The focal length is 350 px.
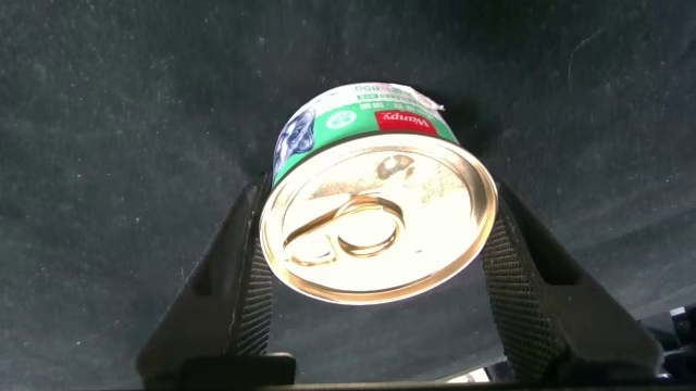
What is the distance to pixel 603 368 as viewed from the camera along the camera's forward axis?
63mm

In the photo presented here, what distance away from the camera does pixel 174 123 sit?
10.5cm

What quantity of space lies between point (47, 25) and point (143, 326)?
0.474 feet

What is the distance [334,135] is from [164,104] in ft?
0.17

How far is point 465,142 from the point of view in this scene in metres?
0.12

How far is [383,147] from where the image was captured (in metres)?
0.09

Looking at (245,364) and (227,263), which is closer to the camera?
(245,364)

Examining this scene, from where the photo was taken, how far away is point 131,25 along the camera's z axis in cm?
8.7

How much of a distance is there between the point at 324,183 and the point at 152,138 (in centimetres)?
5.9

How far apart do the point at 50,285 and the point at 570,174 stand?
0.719ft

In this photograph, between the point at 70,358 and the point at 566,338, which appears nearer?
the point at 566,338

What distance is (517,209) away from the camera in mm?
99

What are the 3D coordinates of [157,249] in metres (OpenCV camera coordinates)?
(-0.074, 0.022, 0.140)

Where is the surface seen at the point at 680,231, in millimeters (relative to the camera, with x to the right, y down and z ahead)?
(166, 19, 171)

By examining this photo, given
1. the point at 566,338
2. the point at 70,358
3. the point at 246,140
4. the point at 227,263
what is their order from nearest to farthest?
1. the point at 566,338
2. the point at 227,263
3. the point at 246,140
4. the point at 70,358

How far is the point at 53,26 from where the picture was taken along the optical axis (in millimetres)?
85

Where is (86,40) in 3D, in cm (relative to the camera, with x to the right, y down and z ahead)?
(-6.4, -3.9, 8.8)

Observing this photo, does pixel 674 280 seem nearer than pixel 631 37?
No

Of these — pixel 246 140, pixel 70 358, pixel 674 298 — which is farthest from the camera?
pixel 674 298

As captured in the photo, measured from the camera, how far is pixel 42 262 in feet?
0.45

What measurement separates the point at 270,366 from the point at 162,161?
77mm

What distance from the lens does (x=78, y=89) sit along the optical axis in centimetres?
9.6

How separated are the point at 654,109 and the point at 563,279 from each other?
0.280 feet
